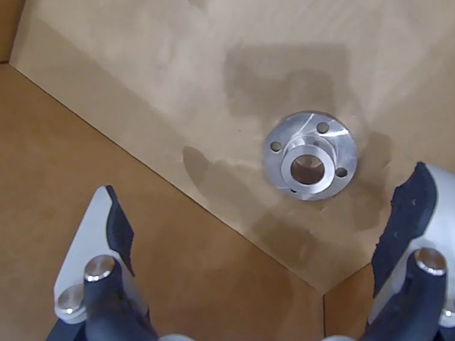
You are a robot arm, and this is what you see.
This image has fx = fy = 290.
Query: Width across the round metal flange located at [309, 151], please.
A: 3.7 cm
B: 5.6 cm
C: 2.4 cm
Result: B
